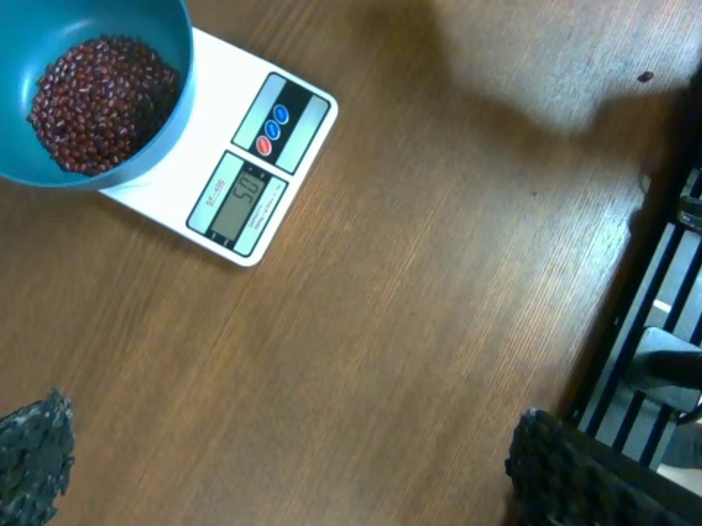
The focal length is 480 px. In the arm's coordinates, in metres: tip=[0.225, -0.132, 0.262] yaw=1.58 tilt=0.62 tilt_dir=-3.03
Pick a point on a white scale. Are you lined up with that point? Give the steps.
White scale: pixel (218, 190)
Spot straight below the gripper: (321, 363)
Error right in the picture ~ -0.079 m
Error up in the picture ~ 0.130 m
Picture right, in the arm's axes = (cos(yaw), sin(yaw)) = (cos(1.58), sin(1.58)) = (-0.009, 1.000)
Picture up, in the arm's axes = (-sin(yaw), cos(yaw)) = (-1.000, -0.009)
Move = error right * picture right + error up * picture up = -0.079 * (-0.009, 1.000) + 0.130 * (-1.000, -0.009) = (-0.129, -0.080) m
Target = tip + move = (0.225, -0.132) + (-0.129, -0.080) = (0.096, -0.212) m
Distance to move = sqrt((-0.129)**2 + (-0.080)**2) = 0.152 m
Lined up (within 0.02 m)? 0.152 >= 0.02, so no
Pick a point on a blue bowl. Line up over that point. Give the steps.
Blue bowl: pixel (8, 37)
Spot straight below the gripper: (321, 363)
Error right in the picture ~ -0.223 m
Error up in the picture ~ 0.229 m
Picture right, in the arm's axes = (cos(yaw), sin(yaw)) = (cos(1.58), sin(1.58)) = (-0.009, 1.000)
Picture up, in the arm's axes = (-sin(yaw), cos(yaw)) = (-1.000, -0.009)
Move = error right * picture right + error up * picture up = -0.223 * (-0.009, 1.000) + 0.229 * (-1.000, -0.009) = (-0.227, -0.225) m
Target = tip + move = (0.225, -0.132) + (-0.227, -0.225) = (-0.002, -0.357) m
Distance to move = sqrt((-0.227)**2 + (-0.225)**2) = 0.320 m
Lined up already (within 0.02 m)? 0.320 >= 0.02, so no
